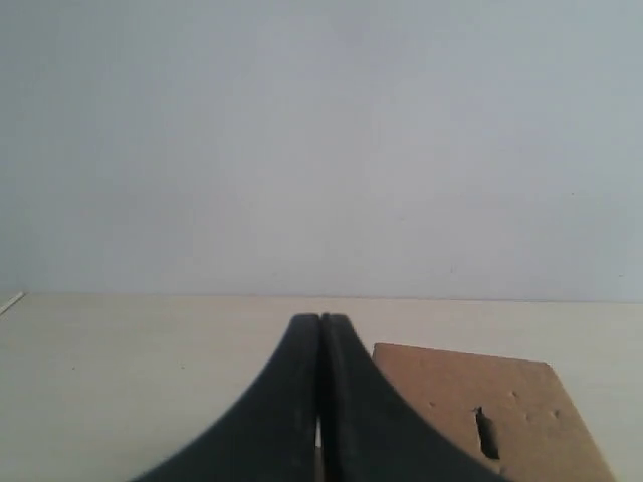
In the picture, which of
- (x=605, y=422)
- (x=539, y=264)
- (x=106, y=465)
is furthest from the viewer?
(x=539, y=264)

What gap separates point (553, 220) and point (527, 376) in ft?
1.23

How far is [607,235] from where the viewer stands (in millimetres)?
685

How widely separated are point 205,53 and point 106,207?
0.789 ft

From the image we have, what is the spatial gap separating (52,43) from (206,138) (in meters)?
0.20

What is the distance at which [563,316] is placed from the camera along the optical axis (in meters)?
0.68

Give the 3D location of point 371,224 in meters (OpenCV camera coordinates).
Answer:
(0.071, 0.008, 0.671)

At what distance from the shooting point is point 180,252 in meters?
0.68

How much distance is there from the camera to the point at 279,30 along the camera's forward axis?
0.57 m

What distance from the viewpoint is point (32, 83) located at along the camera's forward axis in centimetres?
59.3

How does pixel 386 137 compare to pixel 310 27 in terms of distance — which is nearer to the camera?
pixel 310 27

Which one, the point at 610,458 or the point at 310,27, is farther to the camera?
the point at 310,27

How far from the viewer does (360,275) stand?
699 millimetres

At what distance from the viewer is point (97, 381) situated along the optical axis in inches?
20.14

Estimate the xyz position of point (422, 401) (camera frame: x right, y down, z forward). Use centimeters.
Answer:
(6.8, 12.0, 32.7)

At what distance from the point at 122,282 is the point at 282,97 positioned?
0.34 m

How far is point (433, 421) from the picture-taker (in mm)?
309

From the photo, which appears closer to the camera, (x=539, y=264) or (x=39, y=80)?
(x=39, y=80)

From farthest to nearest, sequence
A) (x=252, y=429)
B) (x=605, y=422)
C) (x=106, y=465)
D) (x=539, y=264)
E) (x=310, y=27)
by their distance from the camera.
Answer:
(x=539, y=264), (x=310, y=27), (x=605, y=422), (x=106, y=465), (x=252, y=429)

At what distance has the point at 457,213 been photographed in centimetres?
66.8

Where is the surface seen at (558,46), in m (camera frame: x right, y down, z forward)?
(0.282, -0.203, 0.590)

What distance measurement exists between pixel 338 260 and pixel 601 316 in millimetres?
367

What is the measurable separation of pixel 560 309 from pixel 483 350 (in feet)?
0.60
